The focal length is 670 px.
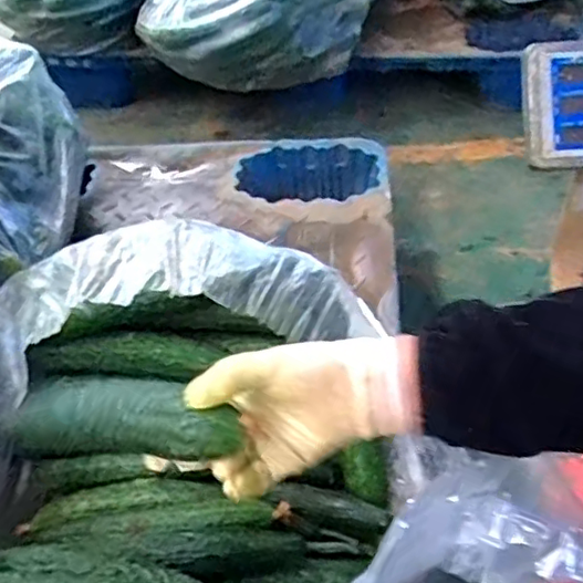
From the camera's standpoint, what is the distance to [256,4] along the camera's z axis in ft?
3.868

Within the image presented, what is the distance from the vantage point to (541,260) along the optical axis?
1.133 metres

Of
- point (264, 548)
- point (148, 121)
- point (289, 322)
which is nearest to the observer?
point (264, 548)

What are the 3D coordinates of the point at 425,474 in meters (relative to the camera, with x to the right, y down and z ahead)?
(0.120, 0.164, 0.584)

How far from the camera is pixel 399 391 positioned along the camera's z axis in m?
0.421

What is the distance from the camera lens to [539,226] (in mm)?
1214

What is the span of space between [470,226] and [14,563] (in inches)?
37.92

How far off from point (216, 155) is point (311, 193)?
0.173 metres

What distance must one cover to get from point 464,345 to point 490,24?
4.186 feet

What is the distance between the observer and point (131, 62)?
1.412 meters

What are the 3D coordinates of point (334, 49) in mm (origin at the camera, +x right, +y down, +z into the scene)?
(87, -471, 1304)

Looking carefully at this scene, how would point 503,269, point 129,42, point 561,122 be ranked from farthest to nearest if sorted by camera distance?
point 129,42 > point 503,269 > point 561,122

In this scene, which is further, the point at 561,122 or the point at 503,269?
the point at 503,269

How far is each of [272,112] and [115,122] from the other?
35.1 centimetres

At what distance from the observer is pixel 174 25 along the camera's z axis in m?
1.236

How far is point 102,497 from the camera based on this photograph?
2.075 ft

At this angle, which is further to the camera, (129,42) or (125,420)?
(129,42)

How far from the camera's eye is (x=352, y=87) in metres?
1.446

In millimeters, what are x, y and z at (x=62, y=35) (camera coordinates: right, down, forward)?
(-447, -504, 1380)

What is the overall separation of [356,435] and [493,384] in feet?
0.315

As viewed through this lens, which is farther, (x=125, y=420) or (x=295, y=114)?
(x=295, y=114)

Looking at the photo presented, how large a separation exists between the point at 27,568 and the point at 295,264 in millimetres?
327

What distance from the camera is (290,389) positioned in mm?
422
